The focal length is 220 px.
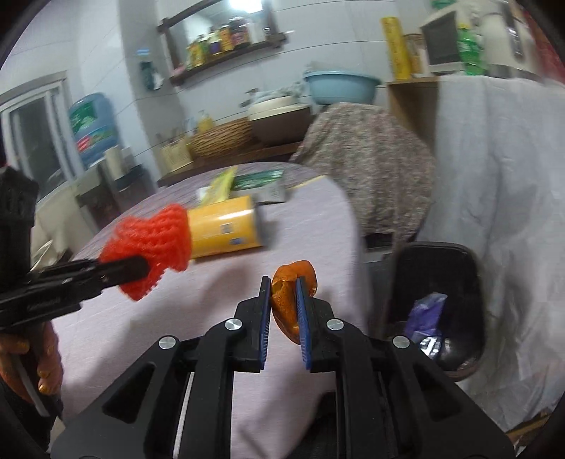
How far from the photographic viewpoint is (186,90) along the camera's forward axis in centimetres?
110.5

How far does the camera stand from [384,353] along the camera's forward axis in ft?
0.208

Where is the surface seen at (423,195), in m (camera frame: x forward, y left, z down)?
(0.778, -0.595, -0.138)

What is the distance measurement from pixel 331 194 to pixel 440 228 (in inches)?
16.57

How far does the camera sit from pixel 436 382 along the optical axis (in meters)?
0.042

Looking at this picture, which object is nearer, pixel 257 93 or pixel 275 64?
pixel 257 93

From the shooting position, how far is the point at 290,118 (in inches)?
28.67

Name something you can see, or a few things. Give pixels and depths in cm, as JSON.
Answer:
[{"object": "black bin", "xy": [441, 304], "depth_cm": 42.1}]

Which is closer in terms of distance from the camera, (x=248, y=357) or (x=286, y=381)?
(x=248, y=357)

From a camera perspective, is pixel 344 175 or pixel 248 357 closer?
pixel 248 357

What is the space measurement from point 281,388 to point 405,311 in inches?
20.61

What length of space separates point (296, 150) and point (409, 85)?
712 mm

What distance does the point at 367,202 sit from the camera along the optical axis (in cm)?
82.4

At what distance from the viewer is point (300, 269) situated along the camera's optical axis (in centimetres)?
13.7

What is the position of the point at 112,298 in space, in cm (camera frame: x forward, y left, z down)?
(25.2, 27.1, 11.1)

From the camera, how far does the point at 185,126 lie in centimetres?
121.5

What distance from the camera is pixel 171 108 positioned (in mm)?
1083

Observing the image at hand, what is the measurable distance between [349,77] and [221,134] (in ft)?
1.917
